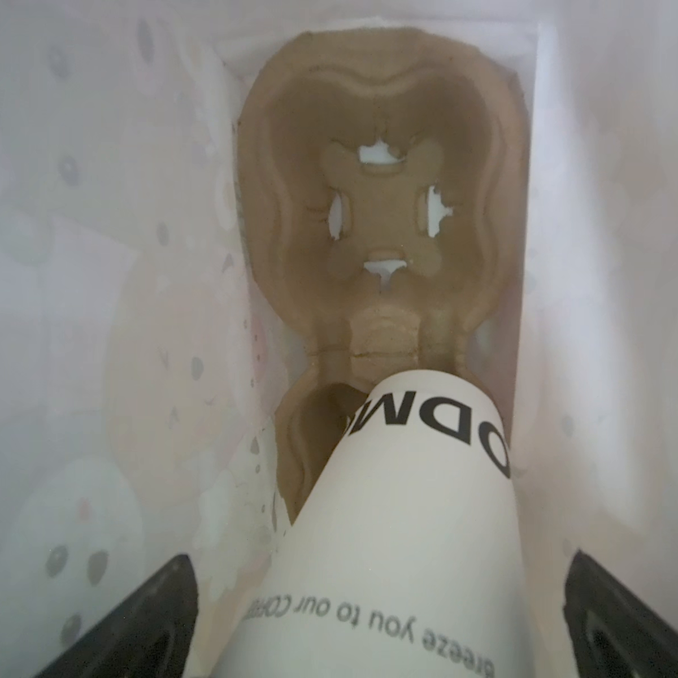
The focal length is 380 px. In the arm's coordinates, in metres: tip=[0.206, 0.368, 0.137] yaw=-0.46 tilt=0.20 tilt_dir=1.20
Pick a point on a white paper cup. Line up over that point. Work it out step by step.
White paper cup: at (392, 587)
Going straight down, the gripper lands at: (382, 571)
Offset right in the image ≈ 0.002 m
Offset up in the image ≈ 0.009 m, ignoring height (the point only appears below the landing spot because of the viewpoint)
Image right, in the arm's axes = (cos(yaw), sin(yaw)) = (cos(-0.46), sin(-0.46)) = (0.896, -0.444)
Image up, in the arm's axes = (-sin(yaw), cos(yaw)) = (0.444, 0.896)
Move = offset right × image right + offset up × image up = 0.002 × (0.896, -0.444) + 0.009 × (0.444, 0.896) = (0.006, 0.007) m
Target = tip + move = (0.206, 0.368) + (0.006, 0.007) = (0.212, 0.375) m
Distance to move = √(0.006² + 0.007²) = 0.009 m
Already lined up (within 0.02 m)? 0.009 < 0.02, so yes
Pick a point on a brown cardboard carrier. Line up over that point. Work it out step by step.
Brown cardboard carrier: at (403, 88)
Going straight down, the gripper lands at: (382, 571)
Offset right in the image ≈ 0.005 m
Offset up in the image ≈ 0.127 m
Image right, in the arm's axes = (cos(yaw), sin(yaw)) = (cos(-0.46), sin(-0.46)) = (0.896, -0.444)
Image up, in the arm's axes = (-sin(yaw), cos(yaw)) = (0.444, 0.896)
Move = offset right × image right + offset up × image up = 0.005 × (0.896, -0.444) + 0.127 × (0.444, 0.896) = (0.061, 0.112) m
Target = tip + move = (0.206, 0.368) + (0.061, 0.112) = (0.267, 0.480) m
Distance to move = √(0.061² + 0.112²) = 0.128 m
Already lined up (within 0.02 m)? 0.128 ≥ 0.02, so no
